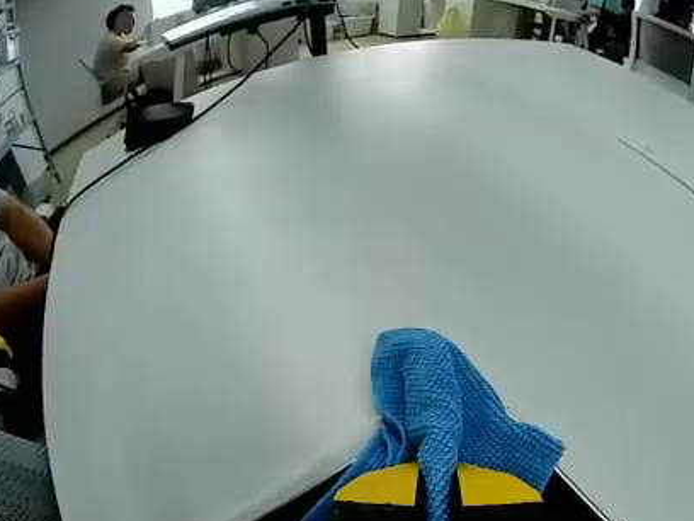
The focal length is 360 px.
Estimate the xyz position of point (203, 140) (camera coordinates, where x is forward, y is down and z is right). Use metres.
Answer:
(0.351, -0.130, -0.158)

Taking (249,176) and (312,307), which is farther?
(249,176)

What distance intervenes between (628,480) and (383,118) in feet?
1.136

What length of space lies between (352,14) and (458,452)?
16.277 ft

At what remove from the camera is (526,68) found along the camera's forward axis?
1.629 feet

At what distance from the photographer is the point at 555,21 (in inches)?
107.19

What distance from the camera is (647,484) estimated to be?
0.299 ft

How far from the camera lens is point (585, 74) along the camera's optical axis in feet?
1.733

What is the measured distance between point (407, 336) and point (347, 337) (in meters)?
0.035

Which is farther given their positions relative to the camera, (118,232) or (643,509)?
(118,232)

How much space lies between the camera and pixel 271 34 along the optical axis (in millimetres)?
2199

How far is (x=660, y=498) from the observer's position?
0.276ft

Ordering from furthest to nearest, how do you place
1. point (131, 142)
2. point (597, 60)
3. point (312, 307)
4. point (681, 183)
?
point (597, 60) → point (131, 142) → point (681, 183) → point (312, 307)

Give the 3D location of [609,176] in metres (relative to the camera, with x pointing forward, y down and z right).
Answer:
(0.255, -0.085, 0.229)

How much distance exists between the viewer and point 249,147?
1.049 ft

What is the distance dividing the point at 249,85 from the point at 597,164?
46.0 cm

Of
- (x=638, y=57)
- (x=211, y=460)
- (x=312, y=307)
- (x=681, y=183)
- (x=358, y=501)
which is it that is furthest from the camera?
(x=638, y=57)

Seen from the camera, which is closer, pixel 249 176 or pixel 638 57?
pixel 249 176

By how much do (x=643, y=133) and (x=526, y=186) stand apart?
0.290 m

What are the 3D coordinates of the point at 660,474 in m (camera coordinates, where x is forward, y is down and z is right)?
(0.092, 0.093, 0.136)

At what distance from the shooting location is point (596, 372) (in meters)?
0.135

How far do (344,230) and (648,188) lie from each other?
11.12 inches

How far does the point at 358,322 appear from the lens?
0.172 m
